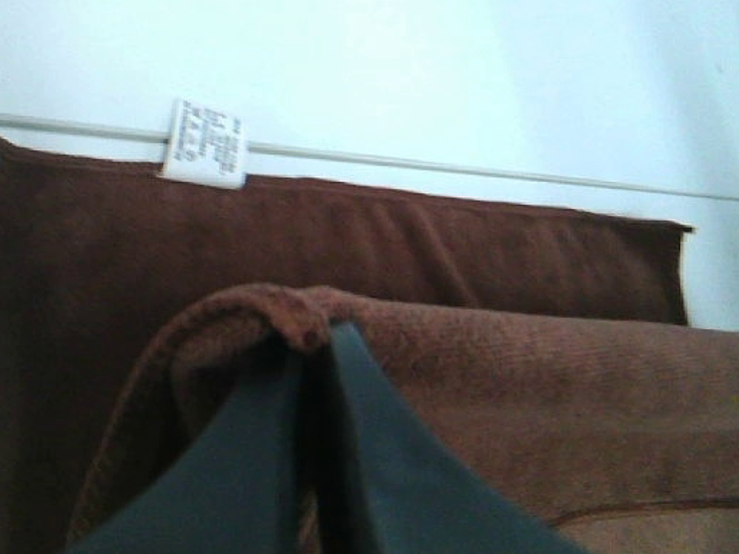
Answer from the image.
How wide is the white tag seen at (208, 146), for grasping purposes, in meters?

0.026 meters

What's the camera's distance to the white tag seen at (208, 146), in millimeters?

241 millimeters

